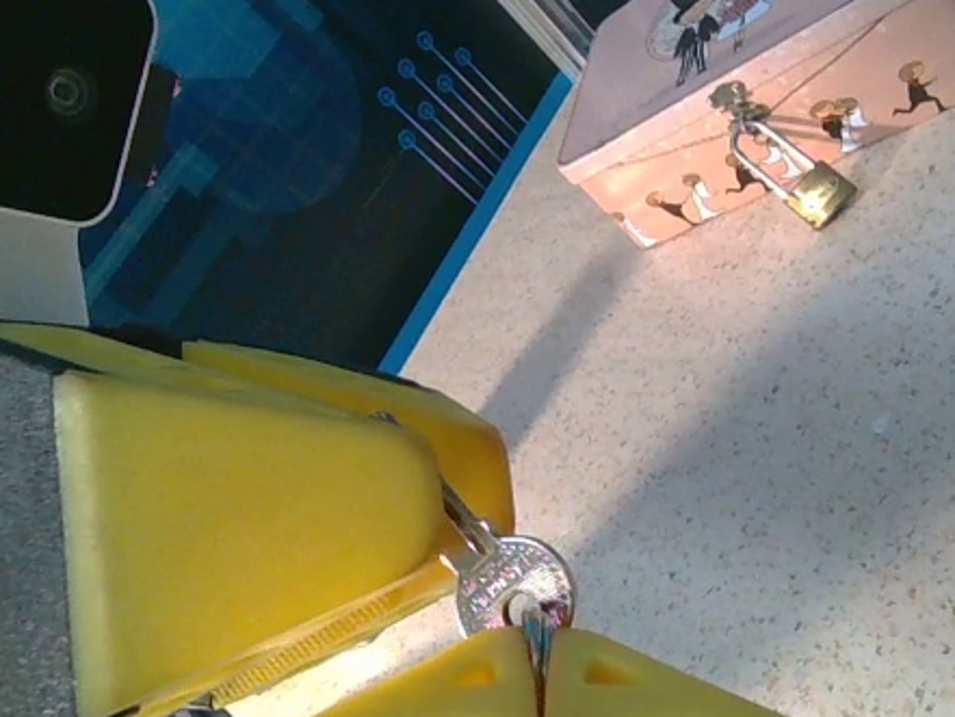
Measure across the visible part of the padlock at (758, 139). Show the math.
Actual size ≈ 9.5 cm
Endpoints: (711, 97), (838, 212)
Apparent size = √((838 − 711)² + (212 − 97)²) = 171 px
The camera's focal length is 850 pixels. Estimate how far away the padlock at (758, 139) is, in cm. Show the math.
Depth = focal length × actual size / apparent size = 850 × 9.5 / 171 = 47.2 cm
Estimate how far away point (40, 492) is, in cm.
8.3
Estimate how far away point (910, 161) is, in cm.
45.0
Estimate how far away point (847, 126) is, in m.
0.470
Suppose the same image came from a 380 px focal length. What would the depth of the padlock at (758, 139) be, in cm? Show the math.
Depth = focal length × actual size / apparent size = 380 × 9.5 / 171 = 21.1 cm
